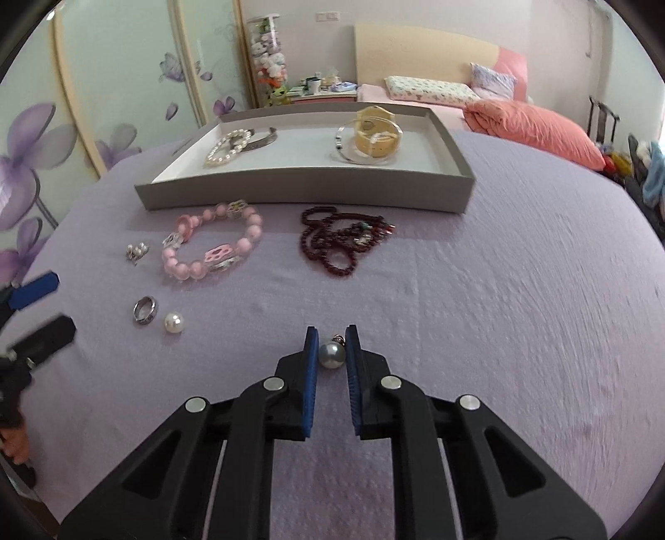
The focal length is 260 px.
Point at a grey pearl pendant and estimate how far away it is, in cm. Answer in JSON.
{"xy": [331, 355], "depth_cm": 12.0}
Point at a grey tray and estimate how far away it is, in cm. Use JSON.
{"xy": [291, 195], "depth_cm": 19.7}
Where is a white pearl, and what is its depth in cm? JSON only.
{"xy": [173, 322], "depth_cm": 13.3}
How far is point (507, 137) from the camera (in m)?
0.782
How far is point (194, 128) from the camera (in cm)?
117.3
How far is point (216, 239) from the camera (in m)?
0.187
